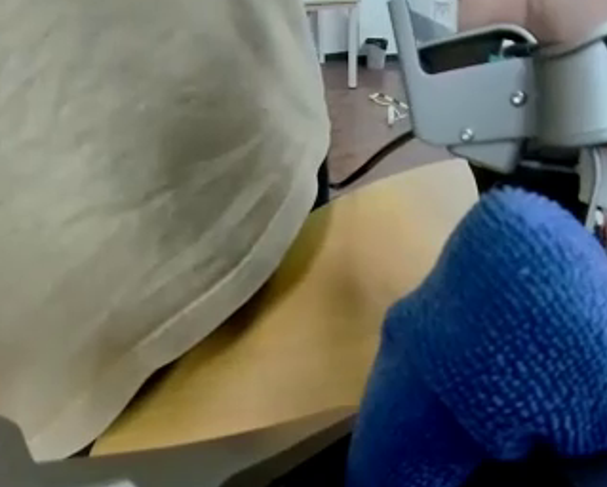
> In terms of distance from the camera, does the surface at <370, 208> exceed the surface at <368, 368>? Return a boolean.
true
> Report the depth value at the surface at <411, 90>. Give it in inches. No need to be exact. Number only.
4
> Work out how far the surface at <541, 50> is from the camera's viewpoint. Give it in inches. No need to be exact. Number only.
2
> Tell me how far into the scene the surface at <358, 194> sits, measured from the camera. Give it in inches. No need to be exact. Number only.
10
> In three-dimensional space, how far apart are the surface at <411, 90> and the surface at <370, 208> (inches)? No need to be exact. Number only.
6
